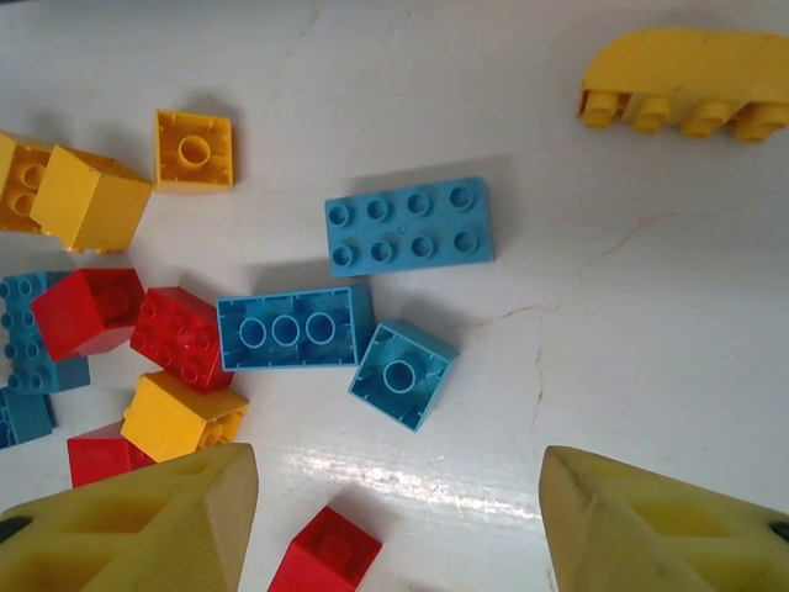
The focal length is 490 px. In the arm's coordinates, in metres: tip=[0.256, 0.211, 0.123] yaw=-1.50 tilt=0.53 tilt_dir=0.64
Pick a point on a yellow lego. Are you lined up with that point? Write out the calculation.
Yellow lego: pixel (697, 80)
Where the gripper would land: (479, 372)
Error right in the image ~ 0.068 m
Error up in the image ~ 0.096 m
Image right, in the arm's axes = (cos(yaw), sin(yaw)) = (cos(-1.50), sin(-1.50)) = (0.071, -0.997)
Image up, in the arm's axes = (-sin(yaw), cos(yaw)) = (0.997, 0.071)
Move = error right * image right + error up * image up = 0.068 * (0.071, -0.997) + 0.096 * (0.997, 0.071) = (0.101, -0.061) m
Target = tip + move = (0.256, 0.211) + (0.101, -0.061) = (0.357, 0.150) m
Distance to move = sqrt(0.101**2 + (-0.061)**2) = 0.118 m
Lined up (within 0.02 m)? 0.118 >= 0.02, so no
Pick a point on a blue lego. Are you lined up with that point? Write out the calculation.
Blue lego: pixel (407, 364)
Where the gripper would land: (479, 372)
Error right in the image ~ -0.025 m
Error up in the image ~ 0.006 m
Image right, in the arm's axes = (cos(yaw), sin(yaw)) = (cos(-1.50), sin(-1.50)) = (0.071, -0.997)
Image up, in the arm's axes = (-sin(yaw), cos(yaw)) = (0.997, 0.071)
Move = error right * image right + error up * image up = -0.025 * (0.071, -0.997) + 0.006 * (0.997, 0.071) = (0.004, 0.025) m
Target = tip + move = (0.256, 0.211) + (0.004, 0.025) = (0.260, 0.236) m
Distance to move = sqrt(0.004**2 + 0.025**2) = 0.025 m
Lined up (within 0.02 m)? 0.025 >= 0.02, so no
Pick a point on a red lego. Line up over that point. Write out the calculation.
Red lego: pixel (176, 332)
Where the gripper would land: (479, 372)
Error right in the image ~ -0.132 m
Error up in the image ~ 0.013 m
Image right, in the arm's axes = (cos(yaw), sin(yaw)) = (cos(-1.50), sin(-1.50)) = (0.071, -0.997)
Image up, in the arm's axes = (-sin(yaw), cos(yaw)) = (0.997, 0.071)
Move = error right * image right + error up * image up = -0.132 * (0.071, -0.997) + 0.013 * (0.997, 0.071) = (0.004, 0.133) m
Target = tip + move = (0.256, 0.211) + (0.004, 0.133) = (0.260, 0.344) m
Distance to move = sqrt(0.004**2 + 0.133**2) = 0.133 m
Lined up before the move (within 0.02 m)? 0.133 >= 0.02, so no
